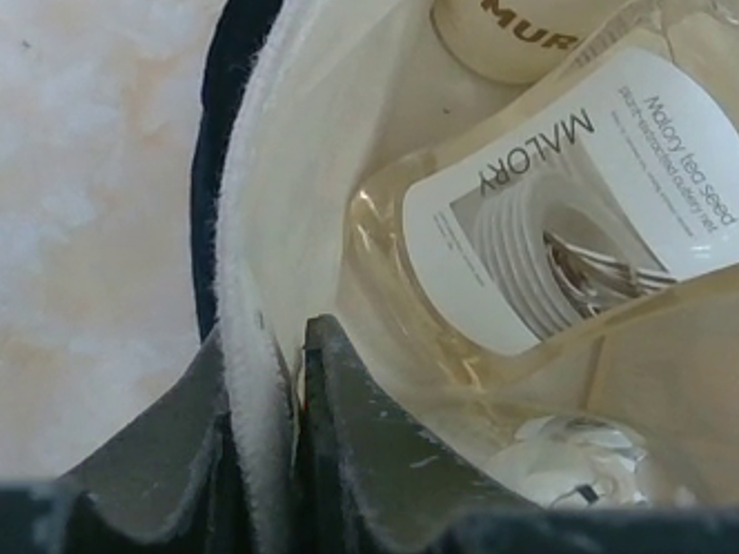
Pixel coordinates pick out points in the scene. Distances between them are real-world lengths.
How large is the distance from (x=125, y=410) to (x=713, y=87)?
22.3cm

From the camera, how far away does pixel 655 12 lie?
234 millimetres

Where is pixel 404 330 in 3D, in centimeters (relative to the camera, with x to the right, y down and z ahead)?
(1.2, 1.9, 32.0)

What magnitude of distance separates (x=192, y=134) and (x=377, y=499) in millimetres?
275

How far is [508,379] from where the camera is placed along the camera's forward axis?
1.060ft

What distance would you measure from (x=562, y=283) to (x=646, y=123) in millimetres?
56

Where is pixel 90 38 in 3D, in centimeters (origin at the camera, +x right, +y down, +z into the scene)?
(-11.0, -9.4, 32.9)

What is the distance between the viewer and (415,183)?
28.0cm

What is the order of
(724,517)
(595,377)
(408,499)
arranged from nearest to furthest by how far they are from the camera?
1. (724,517)
2. (408,499)
3. (595,377)

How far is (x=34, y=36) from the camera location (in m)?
0.32

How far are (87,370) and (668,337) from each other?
222mm

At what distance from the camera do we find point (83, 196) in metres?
0.32

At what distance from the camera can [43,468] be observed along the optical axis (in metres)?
0.31

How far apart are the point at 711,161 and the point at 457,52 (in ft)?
0.41

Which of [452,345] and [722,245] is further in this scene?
[452,345]

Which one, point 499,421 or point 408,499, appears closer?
point 408,499

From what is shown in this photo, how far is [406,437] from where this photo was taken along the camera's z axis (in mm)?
101

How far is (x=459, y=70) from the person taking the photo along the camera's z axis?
33.6cm

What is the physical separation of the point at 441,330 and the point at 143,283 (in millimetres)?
113

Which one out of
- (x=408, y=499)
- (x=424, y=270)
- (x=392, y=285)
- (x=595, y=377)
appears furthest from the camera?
(x=595, y=377)

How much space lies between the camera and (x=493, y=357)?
30.1cm

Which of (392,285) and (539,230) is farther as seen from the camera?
(392,285)

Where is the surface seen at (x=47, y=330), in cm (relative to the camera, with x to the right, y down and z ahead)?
(-12.0, 2.0, 31.6)
